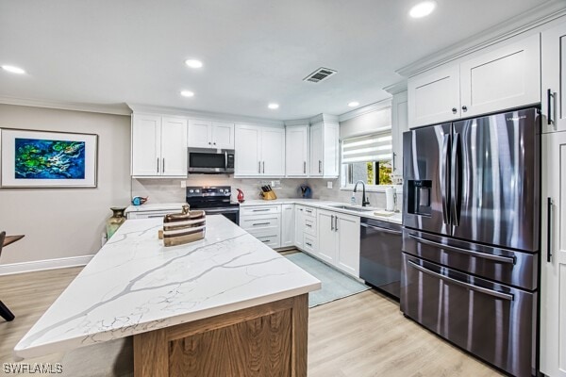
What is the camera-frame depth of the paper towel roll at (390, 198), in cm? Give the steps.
Edge pixels: (390, 186), (391, 211)
True span parallel to the image plane ≈ 31.5 cm
Apparent span = √((391 − 390)² + (211 − 186)²) = 25 px
Focal length ≈ 250 px
Distance = focal length × true span ÷ apparent span = 250 × 31.5 ÷ 25 = 315.0 cm
